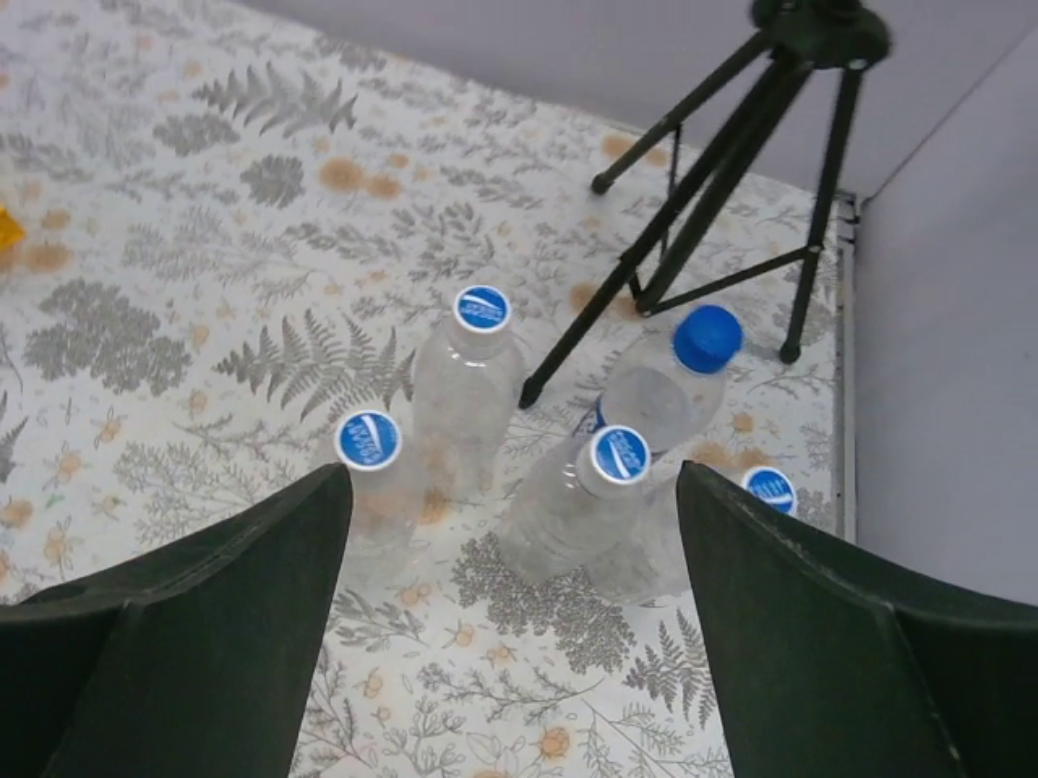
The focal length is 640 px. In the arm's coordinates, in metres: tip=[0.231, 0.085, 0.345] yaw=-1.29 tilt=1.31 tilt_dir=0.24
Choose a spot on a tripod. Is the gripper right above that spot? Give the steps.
Tripod: at (730, 146)
Going straight down, the gripper lands at: (439, 619)
Gap right in the image ≈ 0.141 m
Gap up in the image ≈ 0.239 m
Image right, in the arm's axes = (cos(yaw), sin(yaw)) = (cos(-1.29), sin(-1.29)) = (0.277, -0.961)
Image up, in the arm's axes = (-sin(yaw), cos(yaw)) = (0.961, 0.277)
Move = gap right × image right + gap up × image up = 0.141 × (0.277, -0.961) + 0.239 × (0.961, 0.277) = (0.269, -0.069) m
Target = tip + move = (0.231, 0.085) + (0.269, -0.069) = (0.500, 0.016) m
Distance to move = √(0.269² + (-0.069)²) = 0.278 m
Lined up (within 0.02 m)? 0.278 ≥ 0.02, so no
